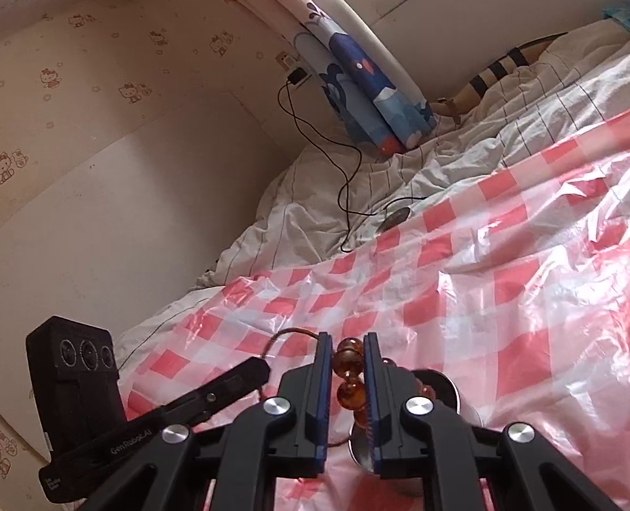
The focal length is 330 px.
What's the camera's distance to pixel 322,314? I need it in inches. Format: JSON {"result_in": 21.1}
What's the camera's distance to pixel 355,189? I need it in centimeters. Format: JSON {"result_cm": 84.5}
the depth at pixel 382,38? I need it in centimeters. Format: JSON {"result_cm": 84.2}
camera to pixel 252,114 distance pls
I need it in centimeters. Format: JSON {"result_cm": 125.3}
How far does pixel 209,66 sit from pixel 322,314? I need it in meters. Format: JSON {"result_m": 1.210}
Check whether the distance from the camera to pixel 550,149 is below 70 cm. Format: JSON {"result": true}
